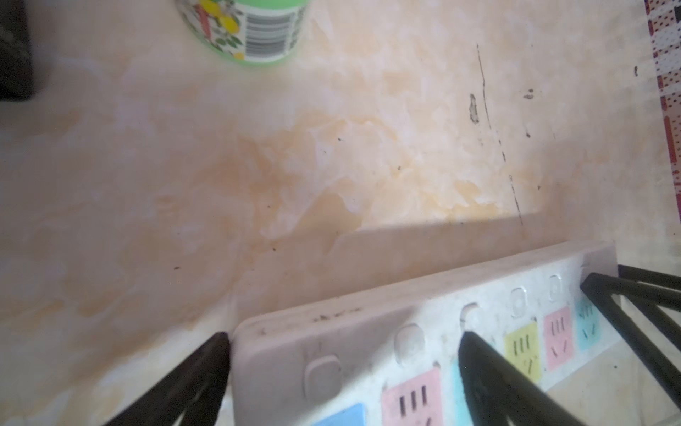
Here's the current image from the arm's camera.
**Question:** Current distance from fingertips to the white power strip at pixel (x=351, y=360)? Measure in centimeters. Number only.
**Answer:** 0.7

